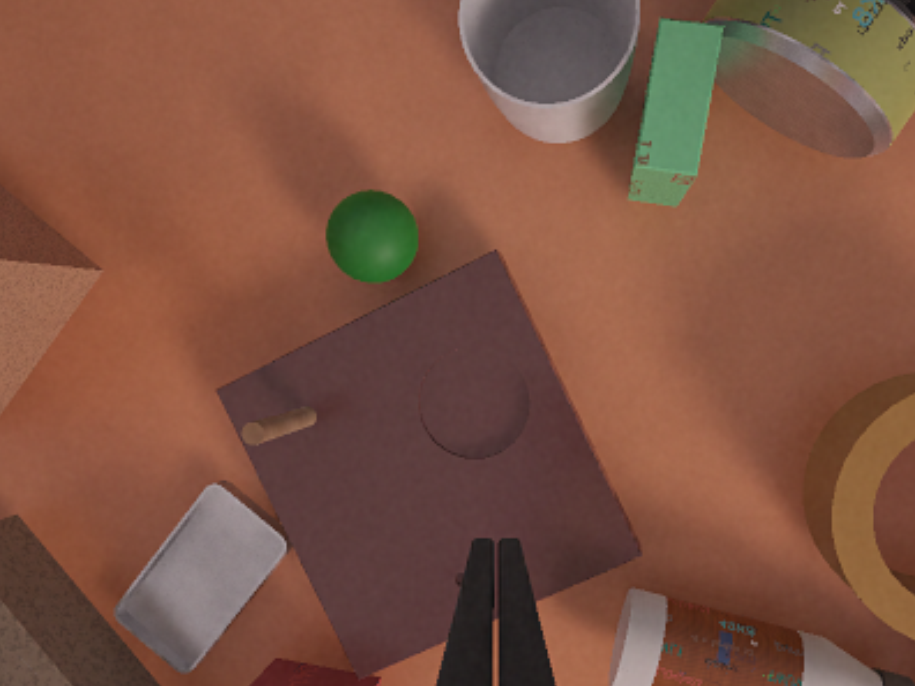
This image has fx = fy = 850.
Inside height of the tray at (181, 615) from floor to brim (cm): 0.8cm
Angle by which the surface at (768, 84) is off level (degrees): 90 deg
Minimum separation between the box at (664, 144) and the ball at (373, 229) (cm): 9.2cm
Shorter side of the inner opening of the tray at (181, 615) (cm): 4.5cm
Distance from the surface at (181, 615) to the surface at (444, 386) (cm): 17.7cm
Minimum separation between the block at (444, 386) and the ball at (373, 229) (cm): 0.9cm
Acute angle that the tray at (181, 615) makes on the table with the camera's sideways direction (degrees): 51 deg
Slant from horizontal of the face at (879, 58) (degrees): 25 deg
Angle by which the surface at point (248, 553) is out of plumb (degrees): 90 deg
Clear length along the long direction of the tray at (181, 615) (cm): 8.3cm
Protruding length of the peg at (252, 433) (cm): 5.9cm
